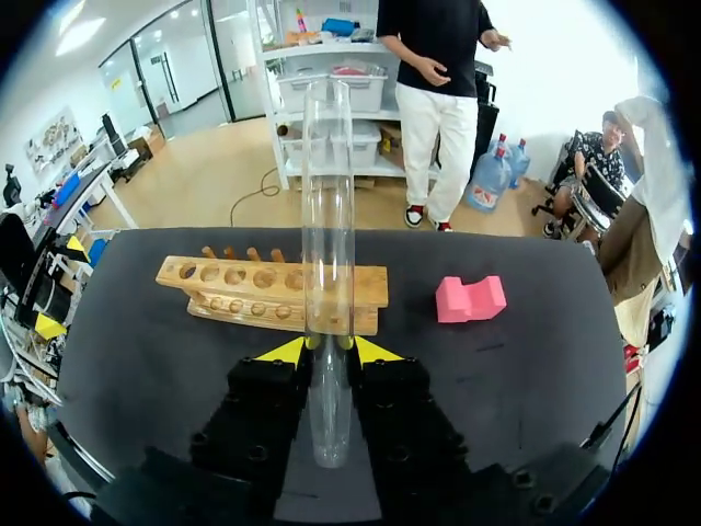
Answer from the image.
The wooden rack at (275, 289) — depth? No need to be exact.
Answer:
~19 cm
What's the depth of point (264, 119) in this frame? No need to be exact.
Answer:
~259 cm
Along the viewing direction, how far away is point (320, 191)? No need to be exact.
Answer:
~9 cm
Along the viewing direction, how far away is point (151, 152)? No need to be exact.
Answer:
~241 cm
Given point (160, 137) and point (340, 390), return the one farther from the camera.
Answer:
point (160, 137)
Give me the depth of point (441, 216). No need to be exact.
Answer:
~122 cm
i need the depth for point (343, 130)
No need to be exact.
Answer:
~9 cm
